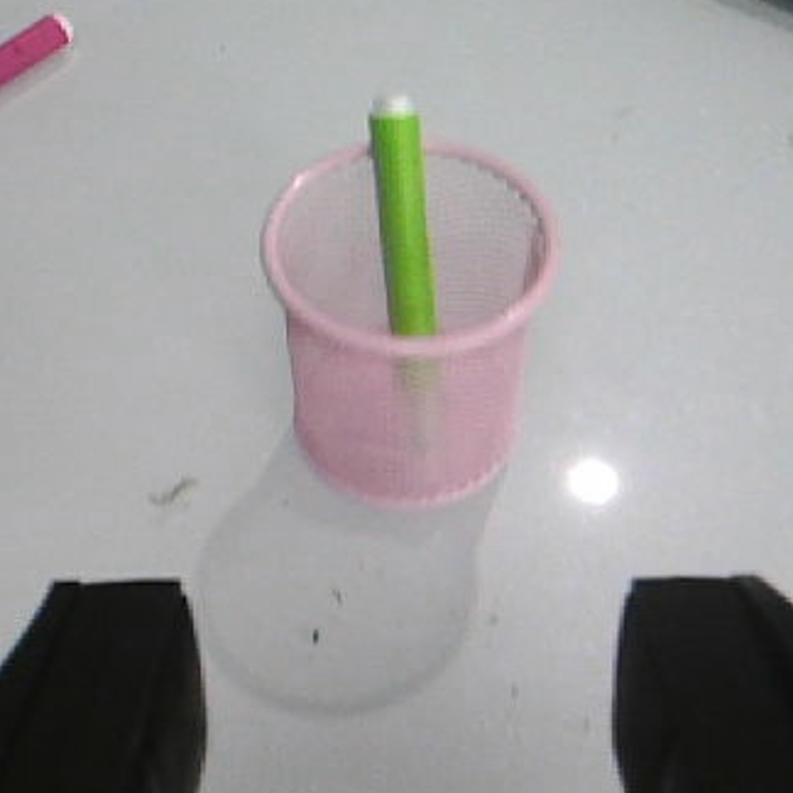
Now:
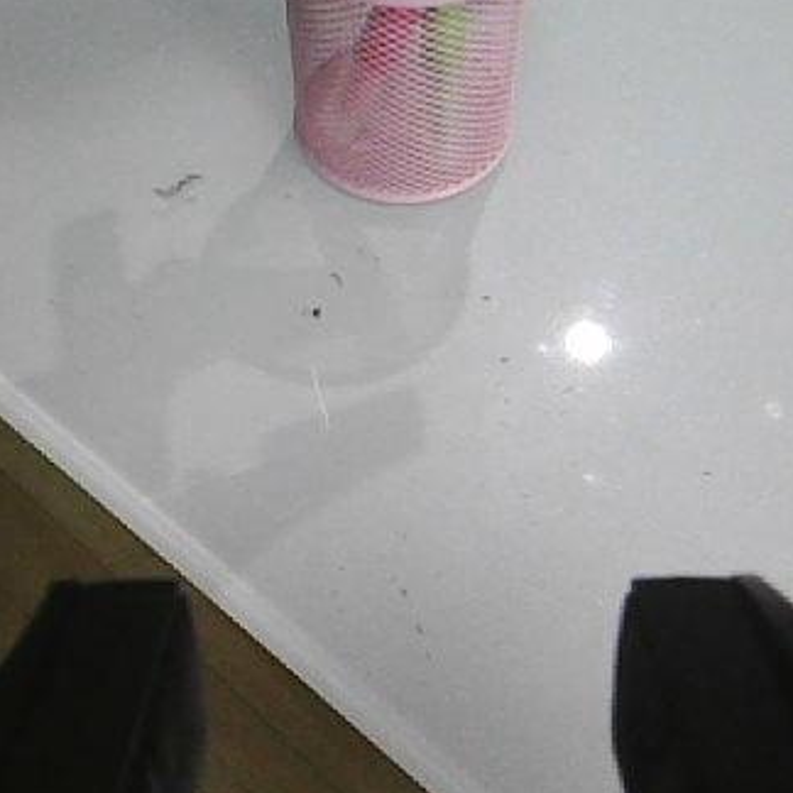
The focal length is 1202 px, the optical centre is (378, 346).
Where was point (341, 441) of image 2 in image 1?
[340, 791]
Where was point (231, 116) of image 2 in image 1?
[230, 408]
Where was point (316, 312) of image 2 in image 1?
[315, 633]
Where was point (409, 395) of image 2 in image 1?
[413, 735]
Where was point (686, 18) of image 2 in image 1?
[692, 301]
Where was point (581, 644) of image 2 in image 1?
out of view
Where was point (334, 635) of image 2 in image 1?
out of view
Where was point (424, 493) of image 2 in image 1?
out of view
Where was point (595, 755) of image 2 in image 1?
out of view
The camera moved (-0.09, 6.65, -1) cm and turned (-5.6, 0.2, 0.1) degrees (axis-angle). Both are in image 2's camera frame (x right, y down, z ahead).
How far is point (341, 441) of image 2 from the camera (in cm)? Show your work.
In image 1: (340, 791)
Lens distortion: small
Without the rotation = (340, 791) rotated by (5.6, -0.2, -0.1) degrees = (338, 662)
Parallax in y = 662 - 441 = 221 px
Pixels from centre = 662 - 346 = 316 px
Depth = (focal length * move down - pixels from centre * move ahead) / parallax = (1202 * 6.65 - 316 * (-1)) / 221 = (7993.3 - (-316)) / 221 = 8309.3 / 221 = 37.6 cm
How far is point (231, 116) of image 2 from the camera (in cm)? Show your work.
In image 1: (230, 408)
Lens distortion: small
Without the rotation = (230, 408) rotated by (5.6, -0.2, -0.1) degrees = (226, 291)
Parallax in y = 291 - 116 = 175 px
Pixels from centre = 291 - 346 = -55 px
Depth = (focal length * move down - pixels from centre * move ahead) / parallax = (1202 * 6.65 - (-55) * (-1)) / 175 = (7993.3 - 55) / 175 = 7938.3 / 175 = 45.4 cm
